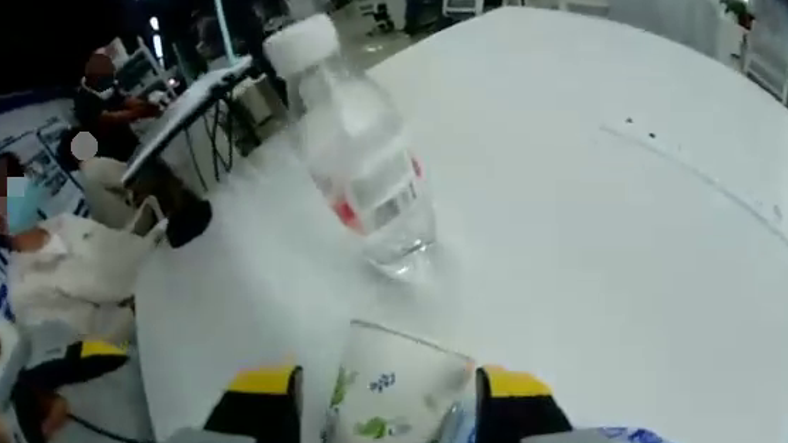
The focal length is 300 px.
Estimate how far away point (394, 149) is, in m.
0.14
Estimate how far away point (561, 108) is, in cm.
28.2
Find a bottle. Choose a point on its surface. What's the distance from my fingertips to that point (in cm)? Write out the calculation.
Where the fingertips would meet: at (410, 360), depth: about 12.8 cm
Bottle: at (349, 128), depth: about 12.6 cm
Ahead = object depth - fingertip depth = 12.6 - 12.8 = -0.2 cm
Right of the fingertips: about -2.8 cm
Down from the fingertips: about -10.6 cm
Total distance = sqrt(ahead^2 + right^2 + down^2) = sqrt((-0.2)^2 + (-2.8)^2 + (-10.6)^2) = 11.0 cm
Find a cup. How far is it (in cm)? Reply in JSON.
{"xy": [398, 382], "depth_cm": 11.3}
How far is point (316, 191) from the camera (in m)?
0.32
